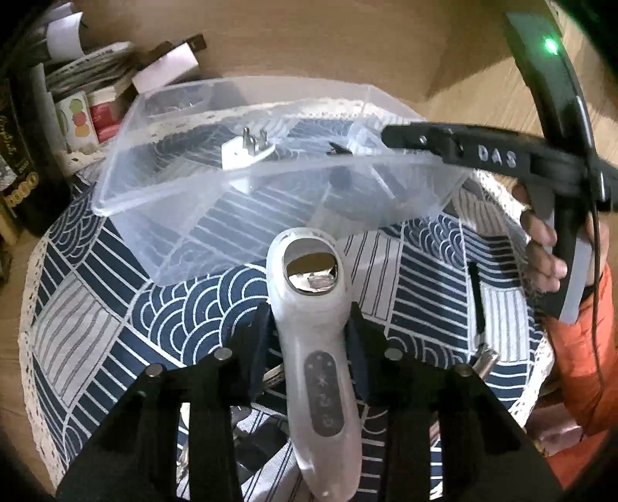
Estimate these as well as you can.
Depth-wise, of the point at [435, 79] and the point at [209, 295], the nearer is the point at [209, 295].
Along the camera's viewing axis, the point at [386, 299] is 15.1 centimeters out.
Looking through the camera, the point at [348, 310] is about 11.0 centimeters away.
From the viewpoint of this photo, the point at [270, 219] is 12.0 centimeters away.
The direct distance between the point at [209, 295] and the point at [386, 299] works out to 11.2 centimeters.
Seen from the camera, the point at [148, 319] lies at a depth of 10.9 centimeters.
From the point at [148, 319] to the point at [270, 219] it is 9.2 centimeters.
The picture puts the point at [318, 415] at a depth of 7.8 centimeters.
